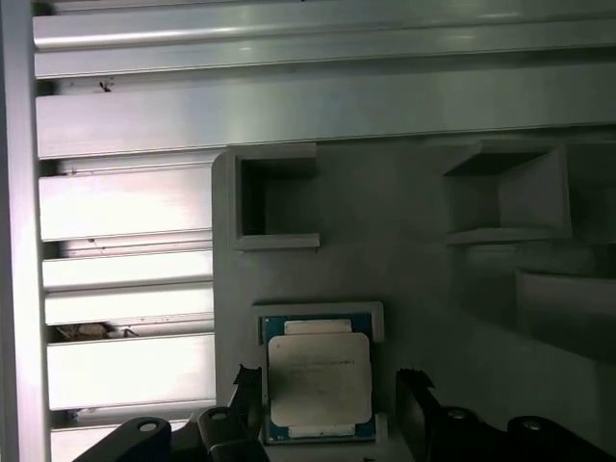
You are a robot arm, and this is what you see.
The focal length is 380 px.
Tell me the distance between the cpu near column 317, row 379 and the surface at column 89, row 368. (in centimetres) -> approximately 10.9 cm
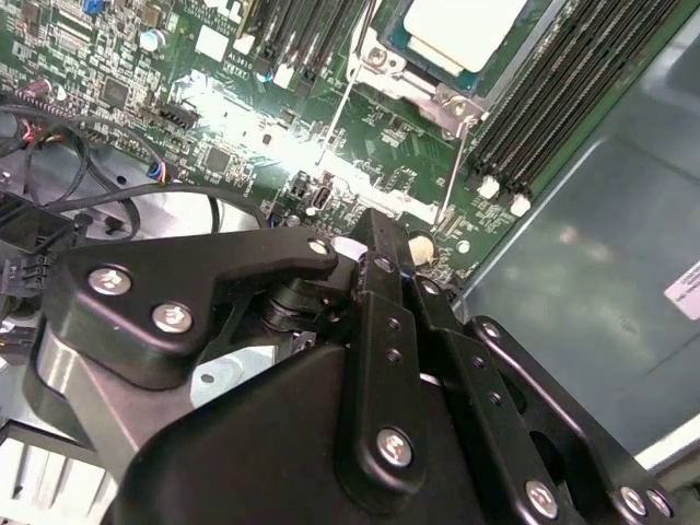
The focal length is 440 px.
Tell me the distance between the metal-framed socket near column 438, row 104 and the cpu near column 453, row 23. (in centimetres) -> approximately 3.5 cm
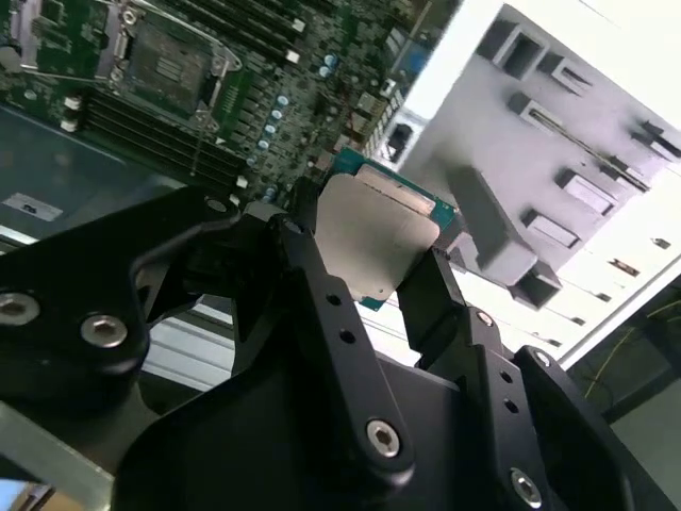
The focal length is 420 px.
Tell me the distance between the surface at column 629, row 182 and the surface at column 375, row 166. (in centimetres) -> approximately 33.5 cm
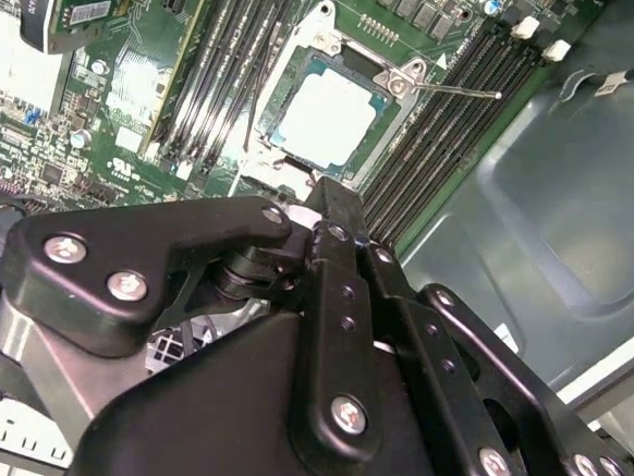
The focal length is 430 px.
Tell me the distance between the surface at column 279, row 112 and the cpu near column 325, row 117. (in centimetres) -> approximately 2.6 cm
